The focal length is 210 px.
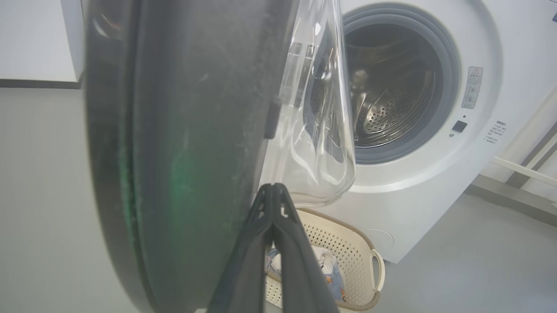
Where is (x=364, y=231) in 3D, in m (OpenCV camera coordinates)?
(0.249, 0.232, 0.620)

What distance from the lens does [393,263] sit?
656 millimetres

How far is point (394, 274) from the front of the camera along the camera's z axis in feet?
2.050

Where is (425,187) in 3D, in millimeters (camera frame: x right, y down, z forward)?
(354, 88, 515)

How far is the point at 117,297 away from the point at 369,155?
626 millimetres

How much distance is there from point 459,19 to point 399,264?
2.149ft

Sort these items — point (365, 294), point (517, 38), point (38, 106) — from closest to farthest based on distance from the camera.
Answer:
1. point (517, 38)
2. point (365, 294)
3. point (38, 106)

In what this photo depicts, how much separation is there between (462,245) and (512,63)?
73.3 centimetres

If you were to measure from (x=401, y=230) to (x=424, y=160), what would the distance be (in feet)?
0.690

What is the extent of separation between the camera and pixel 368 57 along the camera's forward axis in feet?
1.498

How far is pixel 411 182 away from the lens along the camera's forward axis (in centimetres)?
52.3

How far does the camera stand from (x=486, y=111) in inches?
16.56

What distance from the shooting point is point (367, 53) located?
0.452 m

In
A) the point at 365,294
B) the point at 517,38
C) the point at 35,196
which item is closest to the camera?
the point at 517,38

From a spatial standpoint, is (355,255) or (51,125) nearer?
(355,255)

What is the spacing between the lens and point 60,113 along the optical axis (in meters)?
0.864

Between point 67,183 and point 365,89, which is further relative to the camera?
point 67,183

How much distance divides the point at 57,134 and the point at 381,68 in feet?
3.521

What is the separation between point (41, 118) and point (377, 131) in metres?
1.208

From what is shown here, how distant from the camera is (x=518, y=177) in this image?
1.209m

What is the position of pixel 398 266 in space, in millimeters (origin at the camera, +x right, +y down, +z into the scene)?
(369, 355, 653)

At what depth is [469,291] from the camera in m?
0.629

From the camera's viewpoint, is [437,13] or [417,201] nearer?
[437,13]
